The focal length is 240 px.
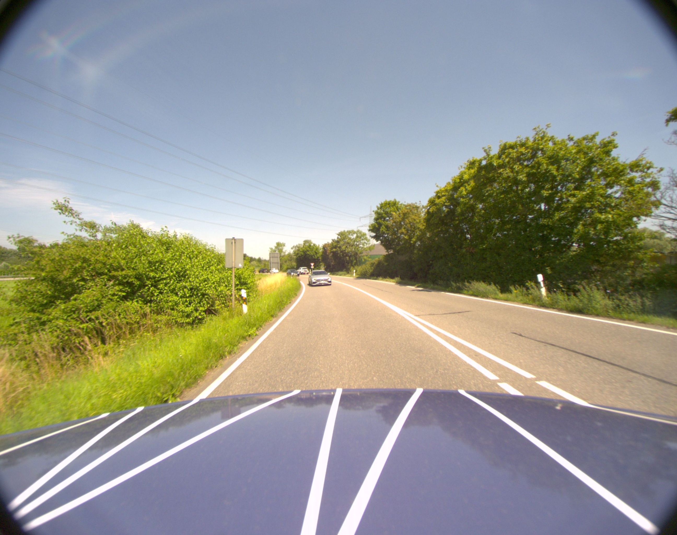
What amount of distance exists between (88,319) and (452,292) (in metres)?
13.2

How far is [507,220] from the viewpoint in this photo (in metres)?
10.8

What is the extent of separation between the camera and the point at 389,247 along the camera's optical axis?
27.1m

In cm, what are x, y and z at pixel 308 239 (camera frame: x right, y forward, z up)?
(-846, 6512, 827)

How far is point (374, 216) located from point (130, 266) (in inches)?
871

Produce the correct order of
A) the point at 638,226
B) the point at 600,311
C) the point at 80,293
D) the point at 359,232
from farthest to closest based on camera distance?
the point at 359,232 > the point at 638,226 > the point at 600,311 > the point at 80,293

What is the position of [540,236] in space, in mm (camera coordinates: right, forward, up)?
(8275, 9834, 1380)

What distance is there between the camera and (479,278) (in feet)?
43.5

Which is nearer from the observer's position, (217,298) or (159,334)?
(159,334)

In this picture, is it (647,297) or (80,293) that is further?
(647,297)

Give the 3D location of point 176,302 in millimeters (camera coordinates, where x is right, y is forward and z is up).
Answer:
(-4936, 7174, -968)

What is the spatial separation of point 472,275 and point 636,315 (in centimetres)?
844

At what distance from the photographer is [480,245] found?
13151 mm

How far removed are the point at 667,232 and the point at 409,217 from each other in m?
16.5

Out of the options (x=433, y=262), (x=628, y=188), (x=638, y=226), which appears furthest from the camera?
(x=433, y=262)

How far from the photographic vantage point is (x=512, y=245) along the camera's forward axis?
1071cm

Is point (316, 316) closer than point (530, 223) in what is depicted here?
Yes

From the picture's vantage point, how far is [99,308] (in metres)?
5.23

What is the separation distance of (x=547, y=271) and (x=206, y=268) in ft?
43.5

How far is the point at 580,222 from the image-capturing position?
8618mm

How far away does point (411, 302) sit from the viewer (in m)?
10.5

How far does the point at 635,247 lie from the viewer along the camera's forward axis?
7654mm

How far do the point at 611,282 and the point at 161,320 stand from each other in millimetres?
14134
